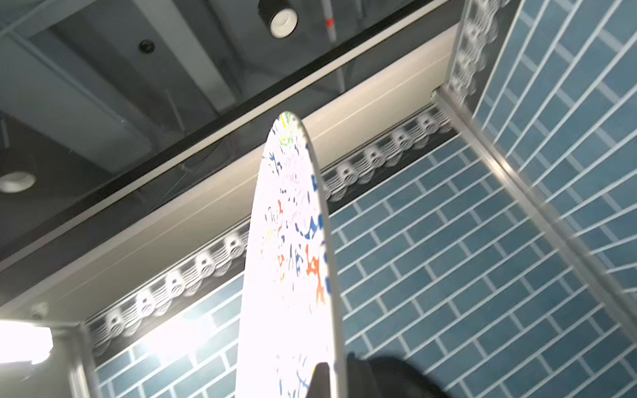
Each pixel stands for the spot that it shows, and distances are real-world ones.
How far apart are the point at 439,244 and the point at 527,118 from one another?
0.953 feet

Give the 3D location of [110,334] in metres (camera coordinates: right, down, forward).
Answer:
(-0.445, 0.269, 0.782)

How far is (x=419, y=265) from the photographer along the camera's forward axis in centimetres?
73.3

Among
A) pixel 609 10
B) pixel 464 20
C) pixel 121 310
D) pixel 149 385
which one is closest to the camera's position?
pixel 609 10

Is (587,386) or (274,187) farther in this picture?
(587,386)

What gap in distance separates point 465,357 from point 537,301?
18.1 cm

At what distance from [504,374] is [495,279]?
16.2 centimetres

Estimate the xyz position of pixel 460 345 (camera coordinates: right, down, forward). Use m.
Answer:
(0.281, 0.265, 0.684)

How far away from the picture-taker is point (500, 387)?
655 mm

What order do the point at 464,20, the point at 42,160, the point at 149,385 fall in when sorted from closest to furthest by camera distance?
the point at 464,20
the point at 149,385
the point at 42,160

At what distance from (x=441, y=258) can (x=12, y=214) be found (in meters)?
2.602

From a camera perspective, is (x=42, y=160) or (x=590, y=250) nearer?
(x=590, y=250)

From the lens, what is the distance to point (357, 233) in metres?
0.768

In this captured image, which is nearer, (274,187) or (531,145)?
(274,187)

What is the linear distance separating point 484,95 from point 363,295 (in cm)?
46.5

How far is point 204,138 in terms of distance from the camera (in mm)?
1853

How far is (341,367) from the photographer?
0.265 ft

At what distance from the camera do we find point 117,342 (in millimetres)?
775

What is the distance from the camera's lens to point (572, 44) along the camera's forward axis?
46.4cm

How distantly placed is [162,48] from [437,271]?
2010 mm

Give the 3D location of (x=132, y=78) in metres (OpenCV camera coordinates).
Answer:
(-1.123, -0.689, 2.105)

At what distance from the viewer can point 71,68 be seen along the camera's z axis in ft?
5.684

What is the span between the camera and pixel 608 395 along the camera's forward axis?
0.629 meters
